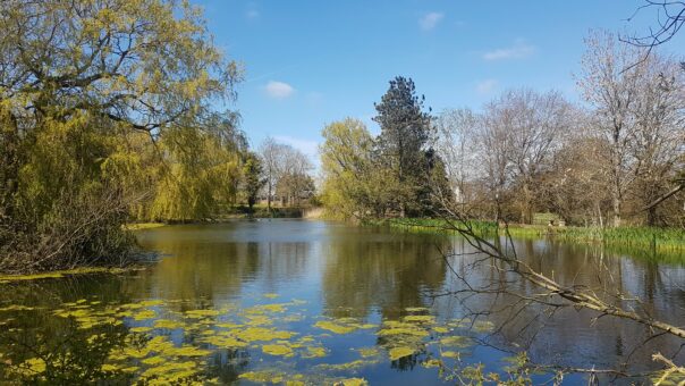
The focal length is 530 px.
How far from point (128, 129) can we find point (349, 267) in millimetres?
6737

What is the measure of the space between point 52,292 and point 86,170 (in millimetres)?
3791

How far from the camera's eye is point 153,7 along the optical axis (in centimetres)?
1376

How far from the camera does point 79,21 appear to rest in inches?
497

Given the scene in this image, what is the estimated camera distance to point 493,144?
107 ft

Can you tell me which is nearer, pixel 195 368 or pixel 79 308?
pixel 195 368

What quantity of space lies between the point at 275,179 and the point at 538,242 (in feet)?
140

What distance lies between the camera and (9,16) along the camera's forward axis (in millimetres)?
10695

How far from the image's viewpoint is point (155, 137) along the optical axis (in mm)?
14477

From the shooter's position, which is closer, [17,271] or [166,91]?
[17,271]

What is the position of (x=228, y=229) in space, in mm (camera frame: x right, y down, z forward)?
(-6407, 2072, 29812)

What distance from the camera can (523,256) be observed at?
52.9 feet

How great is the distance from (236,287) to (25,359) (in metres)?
5.15

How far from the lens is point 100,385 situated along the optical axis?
497 centimetres

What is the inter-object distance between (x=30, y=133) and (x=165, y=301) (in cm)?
542

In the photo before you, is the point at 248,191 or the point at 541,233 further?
the point at 248,191

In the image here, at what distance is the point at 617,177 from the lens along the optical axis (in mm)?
21047

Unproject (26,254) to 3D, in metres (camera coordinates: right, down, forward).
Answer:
(-6.54, 1.28, 10.98)

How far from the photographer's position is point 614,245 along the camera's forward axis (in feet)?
62.9

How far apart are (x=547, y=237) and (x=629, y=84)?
24.0 feet

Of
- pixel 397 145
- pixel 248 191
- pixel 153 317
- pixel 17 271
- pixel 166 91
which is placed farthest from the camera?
pixel 248 191

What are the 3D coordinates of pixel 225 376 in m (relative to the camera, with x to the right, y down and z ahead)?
(-1.17, 1.83, 5.30)

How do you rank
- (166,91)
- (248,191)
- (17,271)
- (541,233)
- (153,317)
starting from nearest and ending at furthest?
(153,317)
(17,271)
(166,91)
(541,233)
(248,191)
